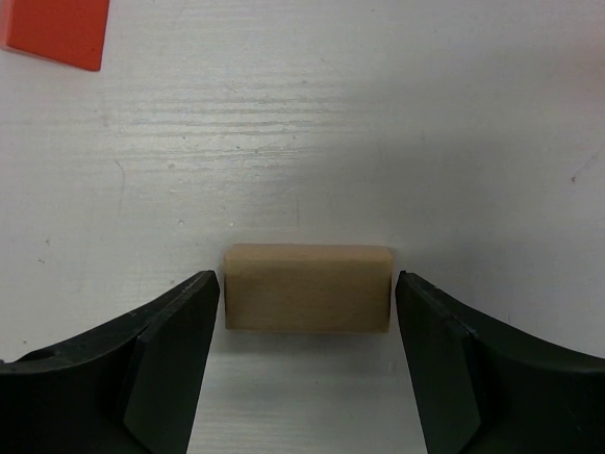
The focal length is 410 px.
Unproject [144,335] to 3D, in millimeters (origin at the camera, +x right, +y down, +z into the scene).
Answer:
(-34, 23, 88)

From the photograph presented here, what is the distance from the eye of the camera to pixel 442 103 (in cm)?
14.5

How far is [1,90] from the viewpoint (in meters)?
0.151

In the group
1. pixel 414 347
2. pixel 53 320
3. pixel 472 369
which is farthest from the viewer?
pixel 53 320

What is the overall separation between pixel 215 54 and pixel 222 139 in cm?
3.0

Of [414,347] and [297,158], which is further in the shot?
[297,158]

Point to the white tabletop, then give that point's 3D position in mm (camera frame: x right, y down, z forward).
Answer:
(308,132), at (2, -34, 149)

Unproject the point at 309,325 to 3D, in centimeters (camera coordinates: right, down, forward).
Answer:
(0.3, 3.5, 14.6)

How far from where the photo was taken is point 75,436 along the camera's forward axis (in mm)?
63

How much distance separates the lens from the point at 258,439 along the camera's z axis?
16.8cm

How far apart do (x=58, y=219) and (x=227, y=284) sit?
2.86 inches

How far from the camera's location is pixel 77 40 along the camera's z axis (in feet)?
0.466

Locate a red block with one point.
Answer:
(53, 21)

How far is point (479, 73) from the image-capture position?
0.469 feet

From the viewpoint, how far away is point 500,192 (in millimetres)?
149

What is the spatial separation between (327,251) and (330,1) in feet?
0.287

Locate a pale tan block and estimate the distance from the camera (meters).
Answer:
(308,288), 0.143 meters

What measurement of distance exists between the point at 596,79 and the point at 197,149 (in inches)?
5.67

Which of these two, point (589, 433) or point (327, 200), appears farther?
point (327, 200)

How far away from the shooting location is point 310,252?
146mm
